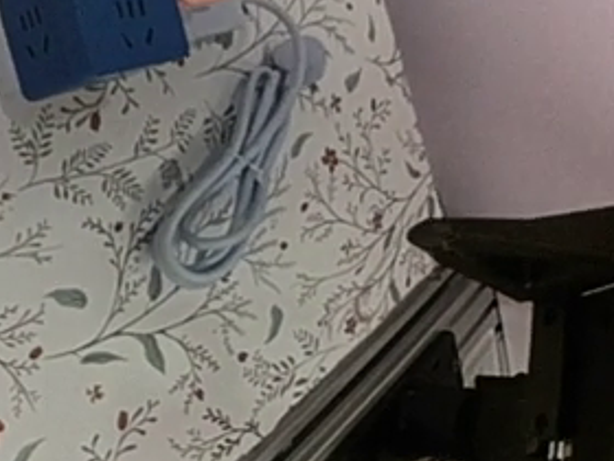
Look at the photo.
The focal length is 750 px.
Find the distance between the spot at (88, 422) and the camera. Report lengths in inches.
15.1

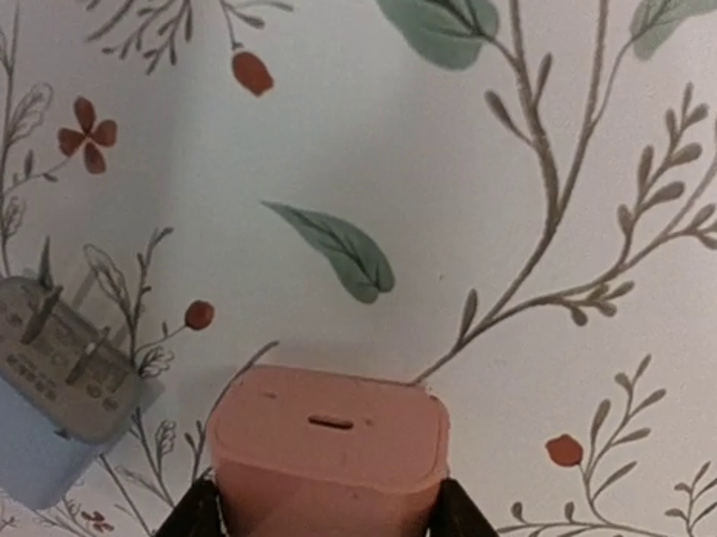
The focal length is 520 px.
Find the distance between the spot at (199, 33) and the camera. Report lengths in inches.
3.1

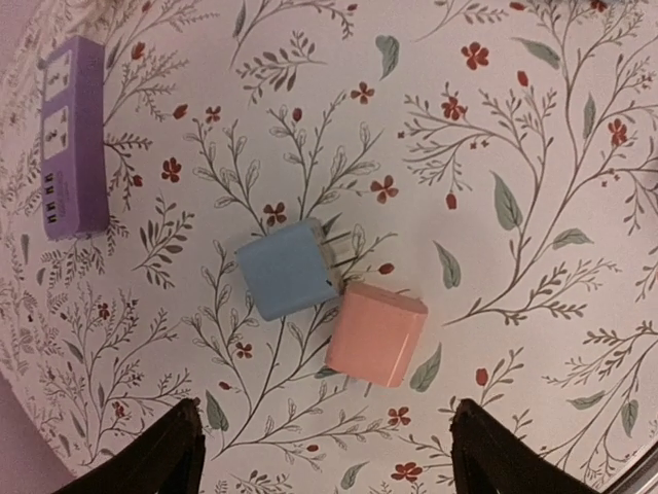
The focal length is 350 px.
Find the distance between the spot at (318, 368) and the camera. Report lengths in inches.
7.8

